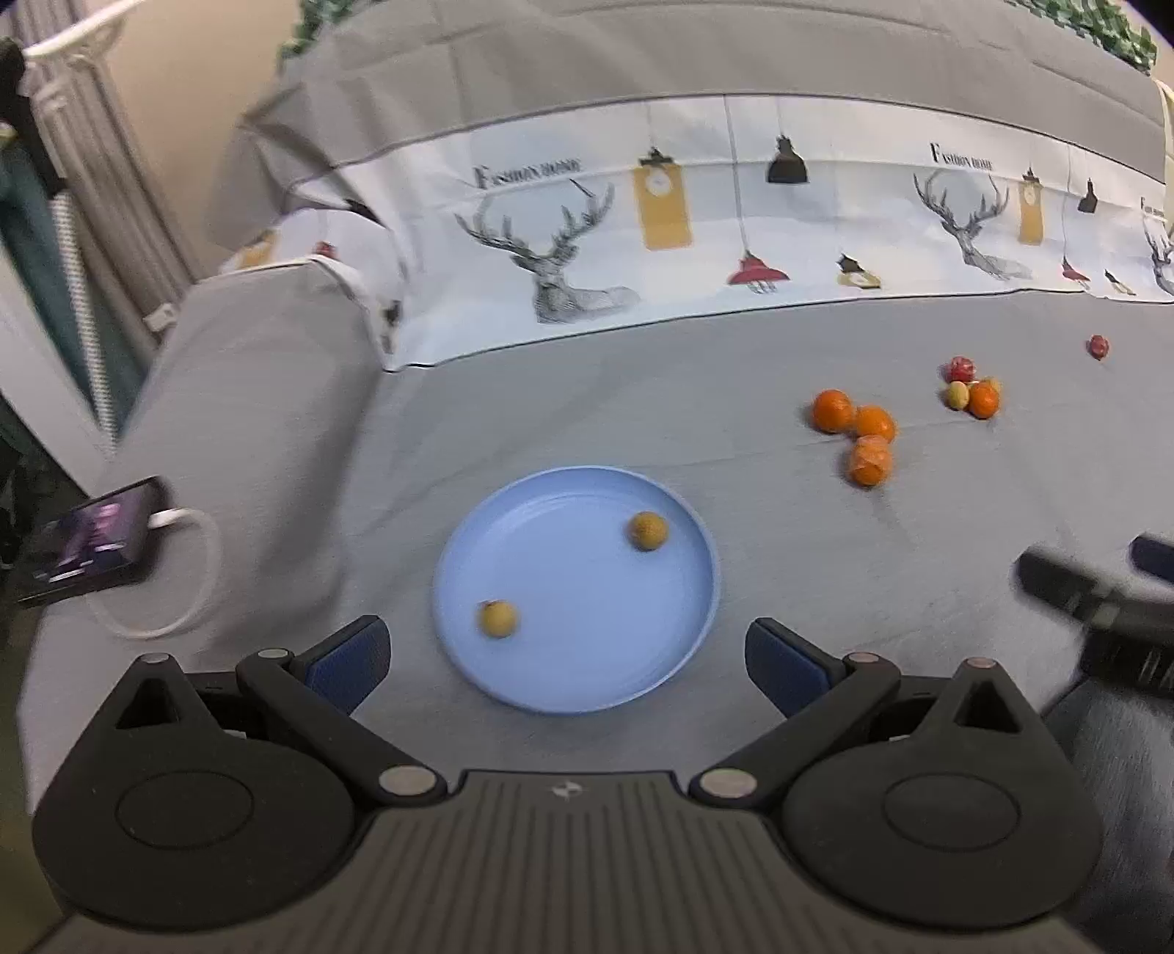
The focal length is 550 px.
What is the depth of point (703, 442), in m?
0.467
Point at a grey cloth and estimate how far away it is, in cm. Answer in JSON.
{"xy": [409, 71], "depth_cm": 48.8}
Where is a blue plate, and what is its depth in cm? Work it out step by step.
Pixel: (609, 617)
Edges: (435, 613), (717, 566)
Span in the image = sqrt((717 - 435)**2 + (613 - 566)**2) = 286 px
Actual span ~ 20.0 cm
Distance = focal length * actual span / span in the image = 550 * 20.0 / 286 = 38.5 cm
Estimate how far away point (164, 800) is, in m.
0.044
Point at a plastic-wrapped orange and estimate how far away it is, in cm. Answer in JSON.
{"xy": [833, 412], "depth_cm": 43.8}
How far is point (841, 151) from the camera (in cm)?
53.7
